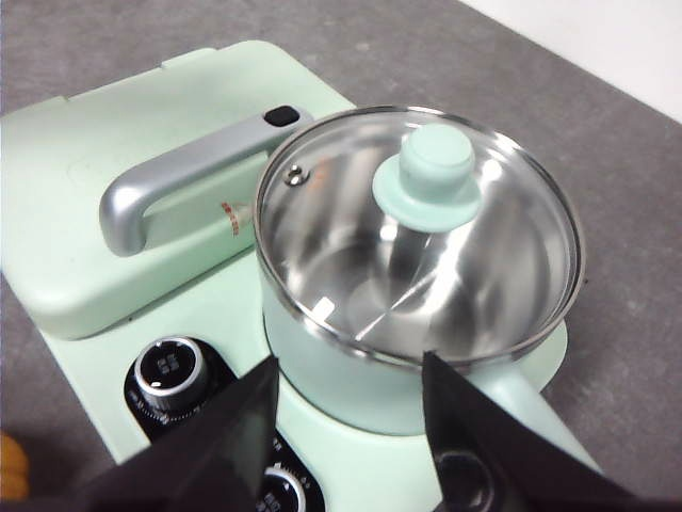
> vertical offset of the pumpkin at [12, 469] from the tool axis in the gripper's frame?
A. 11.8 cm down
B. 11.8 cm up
A. 11.8 cm down
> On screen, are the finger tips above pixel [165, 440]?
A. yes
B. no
A. yes
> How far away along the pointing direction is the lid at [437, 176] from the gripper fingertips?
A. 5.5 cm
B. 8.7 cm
B. 8.7 cm
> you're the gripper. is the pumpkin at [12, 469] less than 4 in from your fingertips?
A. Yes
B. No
B. No
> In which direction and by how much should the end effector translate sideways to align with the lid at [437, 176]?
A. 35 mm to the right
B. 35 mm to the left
A. 35 mm to the right
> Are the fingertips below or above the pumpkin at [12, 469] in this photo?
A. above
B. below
A. above
